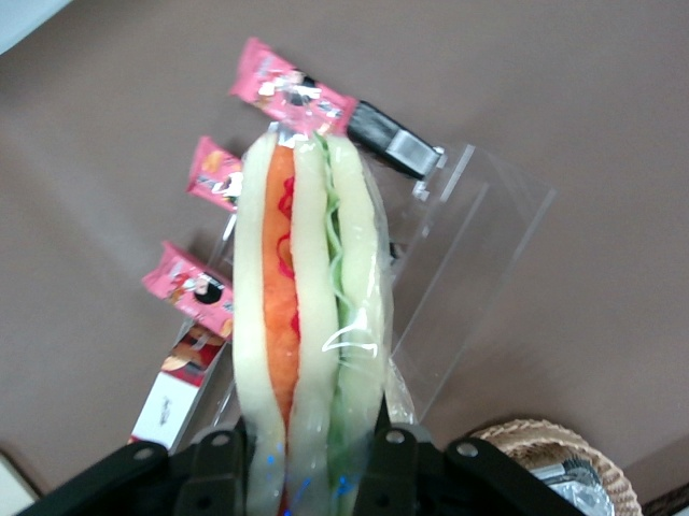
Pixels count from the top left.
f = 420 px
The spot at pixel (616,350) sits 49 cm from the camera.
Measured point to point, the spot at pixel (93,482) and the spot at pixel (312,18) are 45 cm apart.
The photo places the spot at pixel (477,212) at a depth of 46 cm.
